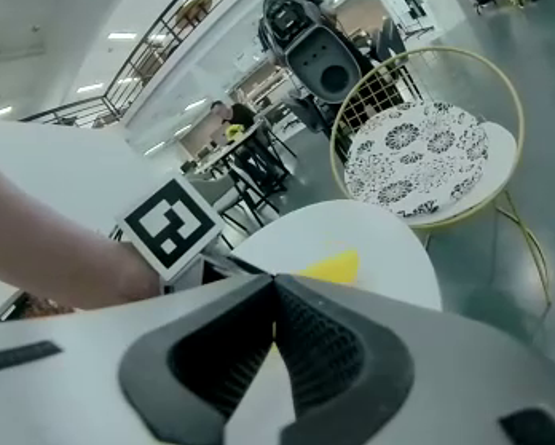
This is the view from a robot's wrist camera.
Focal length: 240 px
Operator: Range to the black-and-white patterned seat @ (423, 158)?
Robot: 0.58 m
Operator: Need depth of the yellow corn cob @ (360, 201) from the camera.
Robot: This image doesn't seem to have a yellow corn cob in it.
